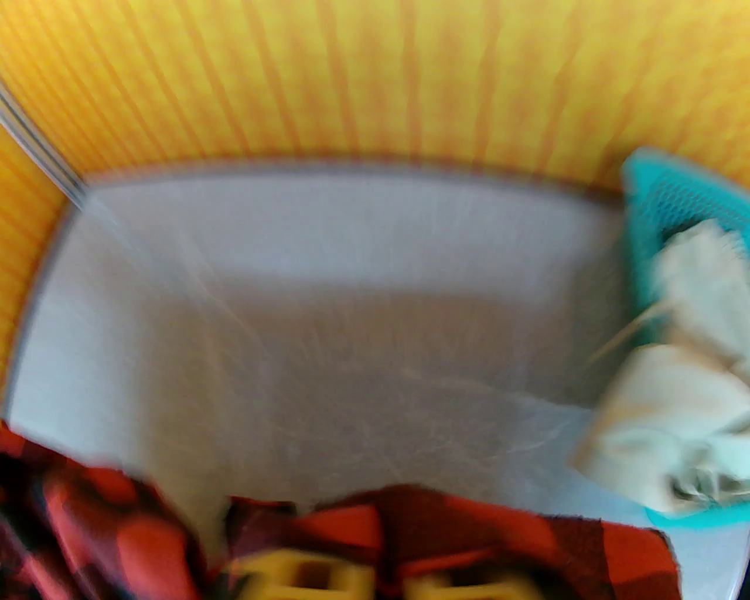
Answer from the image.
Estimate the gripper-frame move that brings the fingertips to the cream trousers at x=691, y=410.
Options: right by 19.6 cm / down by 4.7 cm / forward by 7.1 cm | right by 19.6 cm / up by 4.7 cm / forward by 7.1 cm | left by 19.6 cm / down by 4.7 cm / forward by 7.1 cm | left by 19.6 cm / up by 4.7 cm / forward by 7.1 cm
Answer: right by 19.6 cm / down by 4.7 cm / forward by 7.1 cm
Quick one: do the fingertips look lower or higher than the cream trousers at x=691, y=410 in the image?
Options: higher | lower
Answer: lower
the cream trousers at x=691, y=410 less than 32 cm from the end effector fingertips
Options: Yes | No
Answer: Yes
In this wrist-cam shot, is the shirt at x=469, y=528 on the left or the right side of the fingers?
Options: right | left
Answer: right
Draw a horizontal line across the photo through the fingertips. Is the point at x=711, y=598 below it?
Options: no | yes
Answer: yes
